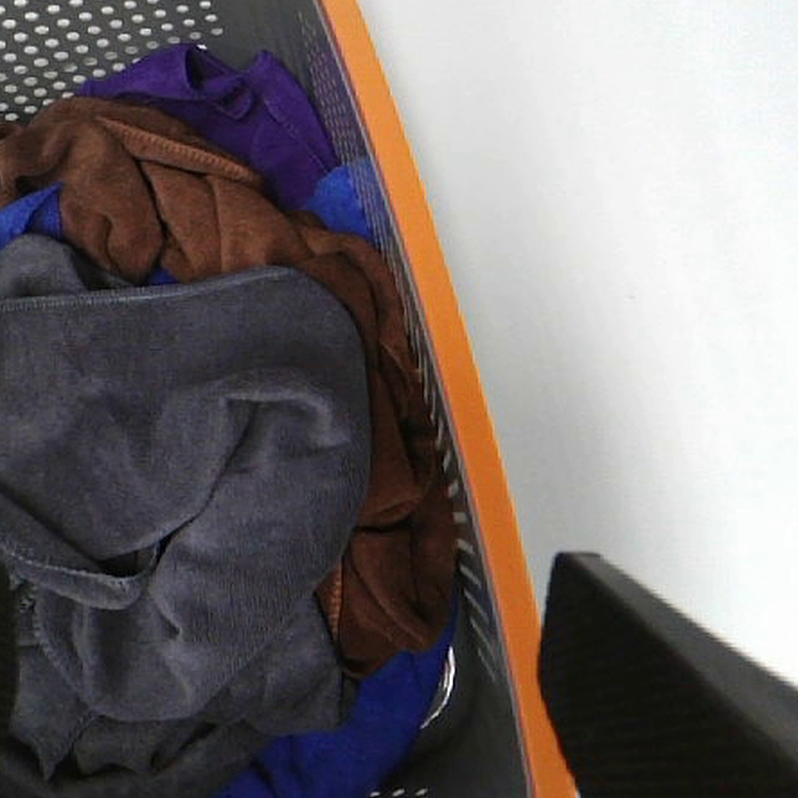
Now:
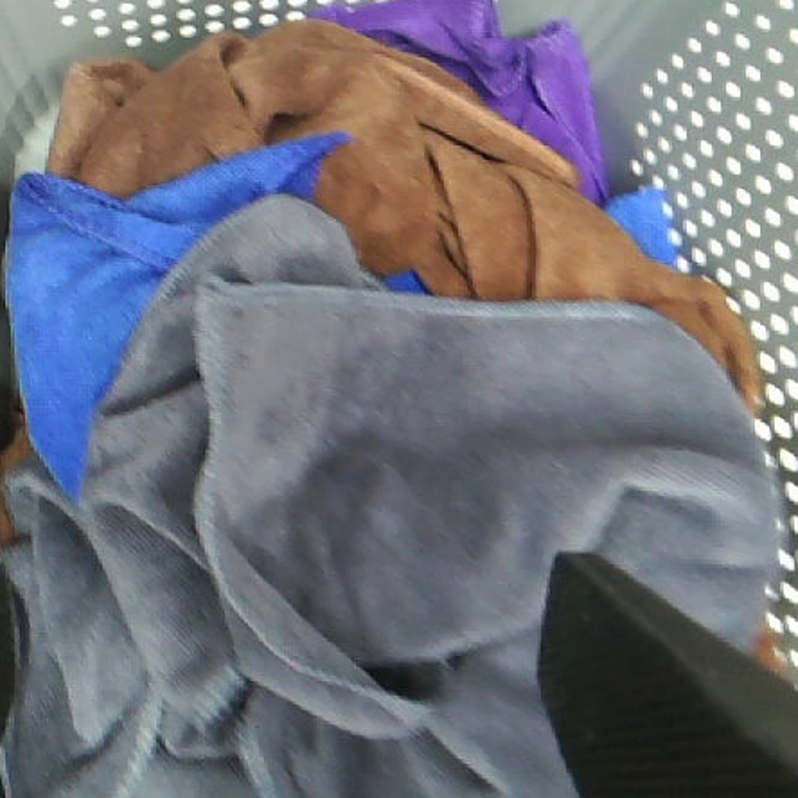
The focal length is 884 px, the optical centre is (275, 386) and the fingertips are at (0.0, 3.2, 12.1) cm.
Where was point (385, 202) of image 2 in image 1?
[114, 223]
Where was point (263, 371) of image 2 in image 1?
out of view
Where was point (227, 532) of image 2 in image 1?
out of view
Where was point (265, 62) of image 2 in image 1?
[8, 142]
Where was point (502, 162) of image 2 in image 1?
[204, 174]
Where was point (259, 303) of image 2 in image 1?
out of view
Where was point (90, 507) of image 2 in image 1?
out of view
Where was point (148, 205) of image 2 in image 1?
out of view
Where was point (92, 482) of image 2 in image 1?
out of view
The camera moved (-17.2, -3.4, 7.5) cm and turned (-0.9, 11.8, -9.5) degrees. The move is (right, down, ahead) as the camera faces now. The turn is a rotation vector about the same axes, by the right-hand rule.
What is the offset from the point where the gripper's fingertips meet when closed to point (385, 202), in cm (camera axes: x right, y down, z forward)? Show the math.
Match in image 1: (114, 223)
Lens distortion: small
Without the rotation = (114, 223) rotated by (0.9, -11.8, 9.5) degrees = (-51, 157)
Shift in x = -51 - 385 = -436 px
Pixels from centre = -51 - 275 = -326 px
Depth = (focal length * move right - pixels from centre * move ahead) / shift = (884 * (-17.2) - (-326) * 7.5) / (-436) = (-15204.8 - (-2445)) / (-436) = -12759.8 / (-436) = 29.3 cm
Right of the camera = (x - centre x) * depth / focal length = (385 - 275) * 29.3 / 884 = 3.6 cm
Down from the camera = (y - centre y) * depth / focal length = (202 - 386) * 29.3 / 884 = -6.1 cm
Offset = (right, down, depth) - fingertips = (3.6, -6.1, 29.3) - (0.0, 3.2, 12.1) = (3.6, -9.3, 17.2) cm
Between the fingers? no
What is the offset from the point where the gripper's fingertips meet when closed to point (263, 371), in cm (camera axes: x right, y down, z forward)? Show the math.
Match in image 1: out of view, so can't triangulate
Estimated depth ~ 23.8 cm
Right of the camera = (x - centre x) * depth / focal length = (263 - 275) * 23.8 / 884 = -0.3 cm
Down from the camera = (y - centre y) * depth / focal length = (371 - 386) * 23.8 / 884 = -0.4 cm
Offset = (right, down, depth) - fingertips = (-0.3, -0.4, 23.8) - (0.0, 3.2, 12.1) = (-0.3, -3.6, 11.7) cm
Between the fingers? no
